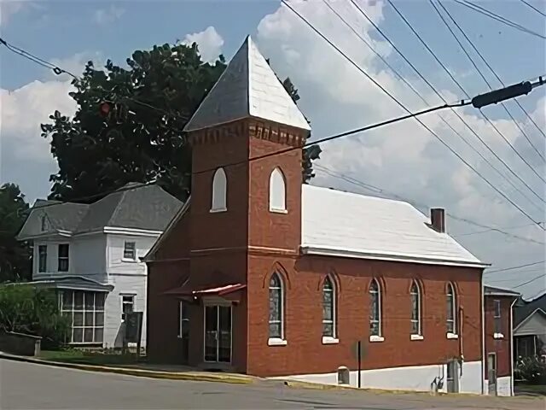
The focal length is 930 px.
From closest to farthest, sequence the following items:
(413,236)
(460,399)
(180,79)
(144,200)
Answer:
(460,399)
(413,236)
(144,200)
(180,79)

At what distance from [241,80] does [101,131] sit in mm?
38419

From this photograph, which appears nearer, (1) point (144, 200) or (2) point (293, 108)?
(2) point (293, 108)

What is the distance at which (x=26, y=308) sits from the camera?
42625 mm

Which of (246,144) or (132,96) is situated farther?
(132,96)

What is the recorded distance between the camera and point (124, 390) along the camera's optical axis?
80.0ft

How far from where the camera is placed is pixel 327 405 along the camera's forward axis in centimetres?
2267

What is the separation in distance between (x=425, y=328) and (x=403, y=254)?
3687 mm

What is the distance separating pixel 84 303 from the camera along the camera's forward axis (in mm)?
47438

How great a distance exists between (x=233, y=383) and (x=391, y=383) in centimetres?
1058

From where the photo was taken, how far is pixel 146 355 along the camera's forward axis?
128 feet

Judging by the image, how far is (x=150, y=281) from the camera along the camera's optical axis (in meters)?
39.2

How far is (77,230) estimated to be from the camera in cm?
5269

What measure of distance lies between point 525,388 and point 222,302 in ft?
89.4

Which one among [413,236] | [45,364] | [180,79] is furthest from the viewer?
[180,79]

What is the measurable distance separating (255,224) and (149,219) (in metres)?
21.6

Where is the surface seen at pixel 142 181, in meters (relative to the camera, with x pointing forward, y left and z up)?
(68.75, 9.61, 1.73)

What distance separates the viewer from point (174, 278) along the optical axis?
125ft

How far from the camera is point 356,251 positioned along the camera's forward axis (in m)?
36.8

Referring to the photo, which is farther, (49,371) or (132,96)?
(132,96)

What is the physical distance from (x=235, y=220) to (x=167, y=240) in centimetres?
633

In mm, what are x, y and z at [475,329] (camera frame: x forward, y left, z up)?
(44156, -9614, -5890)

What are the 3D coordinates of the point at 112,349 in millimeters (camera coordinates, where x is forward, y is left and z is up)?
(46500, 8035, -7225)
